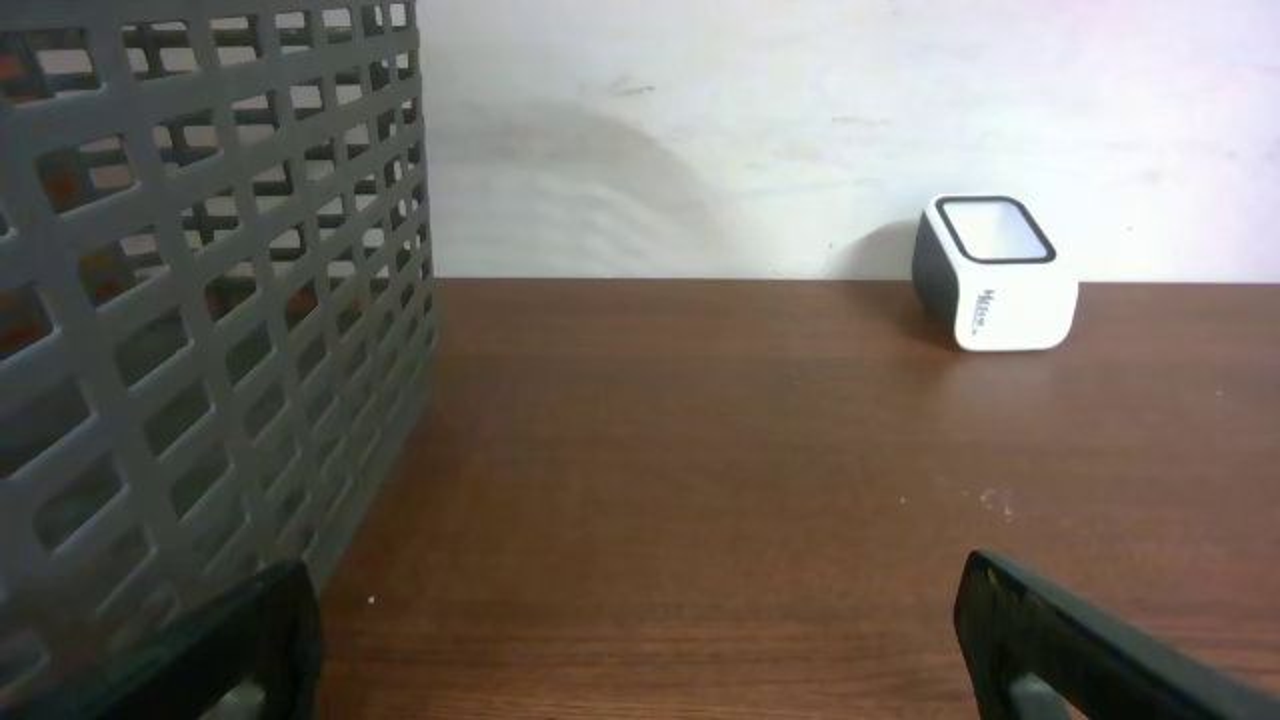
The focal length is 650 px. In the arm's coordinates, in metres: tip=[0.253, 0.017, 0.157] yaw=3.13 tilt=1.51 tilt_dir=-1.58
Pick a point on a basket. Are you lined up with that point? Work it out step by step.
Basket: at (221, 319)
Going straight down, the gripper lands: below the picture
Offset right in the picture ≈ -0.133 m
Offset up in the picture ≈ 0.117 m
Picture right, in the arm's axes = (cos(yaw), sin(yaw)) = (cos(3.13), sin(3.13)) = (-1.000, 0.012)
Picture up, in the arm's axes = (-sin(yaw), cos(yaw)) = (-0.012, -1.000)
Move = offset right · picture right + offset up · picture up = -0.133 · (-1.000, 0.012) + 0.117 · (-0.012, -1.000) = (0.132, -0.119) m
Target = tip + move = (0.253, 0.017) + (0.132, -0.119) = (0.385, -0.102) m
Length of the move = √(0.132² + (-0.119)²) = 0.178 m
Lined up (within 0.02 m)? 0.178 ≥ 0.02, so no
